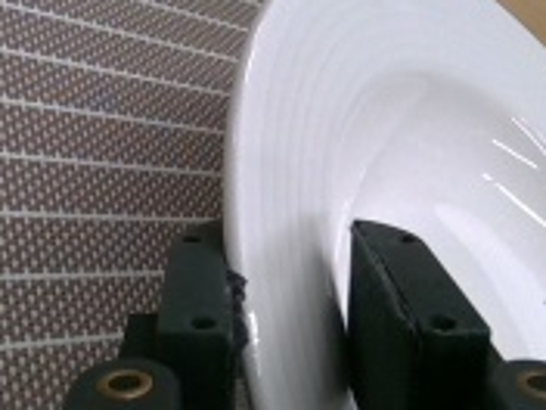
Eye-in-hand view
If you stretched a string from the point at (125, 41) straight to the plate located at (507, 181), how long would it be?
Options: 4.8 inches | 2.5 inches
4.8 inches
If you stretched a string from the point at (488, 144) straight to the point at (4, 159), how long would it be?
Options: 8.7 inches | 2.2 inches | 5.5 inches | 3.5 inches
5.5 inches
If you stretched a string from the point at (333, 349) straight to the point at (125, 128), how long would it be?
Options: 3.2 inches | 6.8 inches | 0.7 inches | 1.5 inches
3.2 inches
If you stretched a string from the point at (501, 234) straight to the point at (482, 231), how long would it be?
0.3 inches
